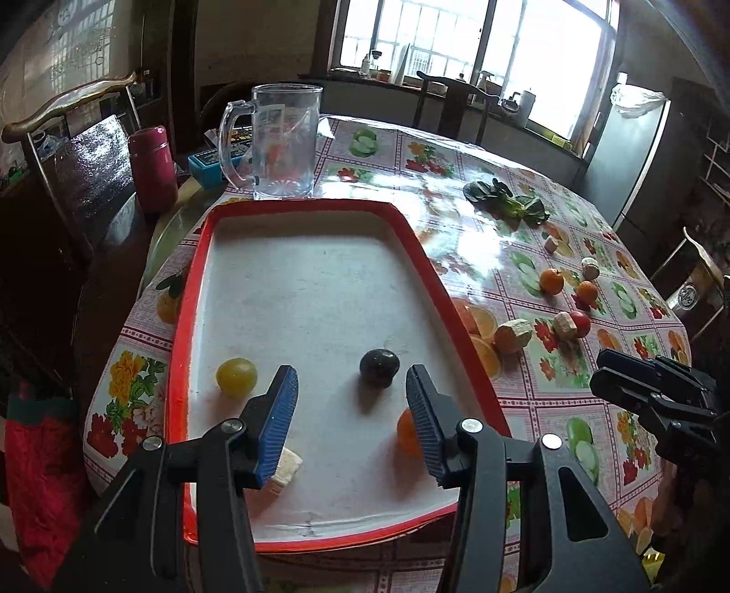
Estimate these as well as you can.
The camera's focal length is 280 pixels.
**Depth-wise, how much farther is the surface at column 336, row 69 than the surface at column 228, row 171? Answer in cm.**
94.3

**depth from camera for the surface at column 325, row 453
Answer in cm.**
15.7

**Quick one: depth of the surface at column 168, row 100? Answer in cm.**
96.3

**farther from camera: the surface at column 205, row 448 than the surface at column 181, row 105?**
no

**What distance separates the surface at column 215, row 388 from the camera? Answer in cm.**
17.2

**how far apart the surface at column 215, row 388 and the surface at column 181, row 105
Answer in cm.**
180.5

